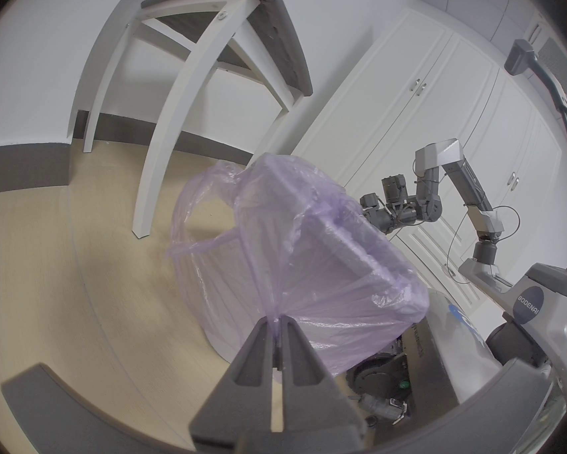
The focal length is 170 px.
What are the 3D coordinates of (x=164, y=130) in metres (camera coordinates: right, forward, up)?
(-0.154, 0.176, 0.128)

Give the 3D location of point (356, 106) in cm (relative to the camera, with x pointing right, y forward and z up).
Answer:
(44.1, 85.5, 70.7)

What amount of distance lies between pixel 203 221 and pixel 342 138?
909mm

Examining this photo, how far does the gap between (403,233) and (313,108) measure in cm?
112.5

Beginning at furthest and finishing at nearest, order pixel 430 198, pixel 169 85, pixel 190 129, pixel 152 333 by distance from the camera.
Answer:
1. pixel 190 129
2. pixel 169 85
3. pixel 430 198
4. pixel 152 333

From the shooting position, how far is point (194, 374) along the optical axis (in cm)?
15.7

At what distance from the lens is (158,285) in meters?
0.217

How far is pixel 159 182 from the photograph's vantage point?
22.2 centimetres

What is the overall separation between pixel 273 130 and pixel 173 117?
1.128ft

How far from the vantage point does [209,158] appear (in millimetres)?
818

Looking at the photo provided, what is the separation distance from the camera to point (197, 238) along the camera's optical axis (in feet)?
1.183

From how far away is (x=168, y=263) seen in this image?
0.259m

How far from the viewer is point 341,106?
891 millimetres

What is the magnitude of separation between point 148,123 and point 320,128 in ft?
2.984

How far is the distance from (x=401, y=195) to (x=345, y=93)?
2.963ft

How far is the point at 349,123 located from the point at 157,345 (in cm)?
119.3

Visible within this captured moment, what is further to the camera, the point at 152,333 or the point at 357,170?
the point at 357,170

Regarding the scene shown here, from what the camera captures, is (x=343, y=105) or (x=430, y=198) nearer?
(x=430, y=198)

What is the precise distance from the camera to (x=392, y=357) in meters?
0.220

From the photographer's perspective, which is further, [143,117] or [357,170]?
[357,170]

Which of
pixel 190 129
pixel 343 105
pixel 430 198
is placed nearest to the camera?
pixel 430 198

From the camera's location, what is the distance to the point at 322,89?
1.089 m

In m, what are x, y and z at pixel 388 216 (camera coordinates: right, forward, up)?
(0.243, 0.364, 0.024)
